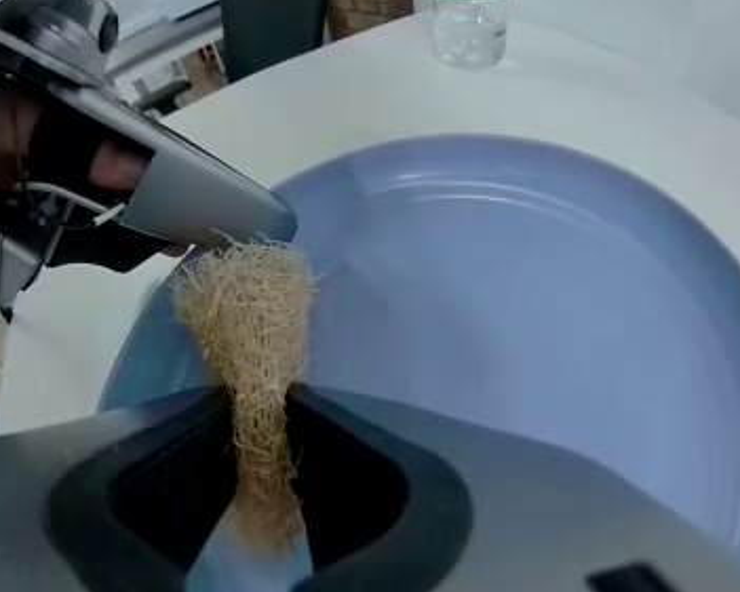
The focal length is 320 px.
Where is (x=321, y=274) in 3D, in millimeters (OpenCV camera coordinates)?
(-22, -9, 148)

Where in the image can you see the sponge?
(249, 363)

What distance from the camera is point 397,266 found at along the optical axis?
5.84 inches

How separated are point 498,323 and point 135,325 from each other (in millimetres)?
142

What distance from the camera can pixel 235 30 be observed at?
0.581m

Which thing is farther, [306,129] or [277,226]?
[306,129]

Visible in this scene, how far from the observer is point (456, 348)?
131mm

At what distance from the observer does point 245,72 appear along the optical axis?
2.127 feet

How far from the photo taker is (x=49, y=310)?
0.471 feet

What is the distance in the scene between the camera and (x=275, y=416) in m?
0.105

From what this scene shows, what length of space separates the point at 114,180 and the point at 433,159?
0.135m

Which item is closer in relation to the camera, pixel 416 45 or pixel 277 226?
pixel 277 226

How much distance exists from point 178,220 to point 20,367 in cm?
17.0

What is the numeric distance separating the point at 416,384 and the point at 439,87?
22.7 centimetres

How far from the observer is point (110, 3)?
2.375ft

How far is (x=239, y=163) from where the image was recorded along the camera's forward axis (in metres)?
0.203

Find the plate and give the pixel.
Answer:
(570,321)

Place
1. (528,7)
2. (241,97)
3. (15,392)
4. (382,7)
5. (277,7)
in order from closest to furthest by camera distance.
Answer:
(15,392) < (241,97) < (528,7) < (277,7) < (382,7)

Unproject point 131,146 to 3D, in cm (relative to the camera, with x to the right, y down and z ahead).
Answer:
(-6.9, -4.4, 7.0)
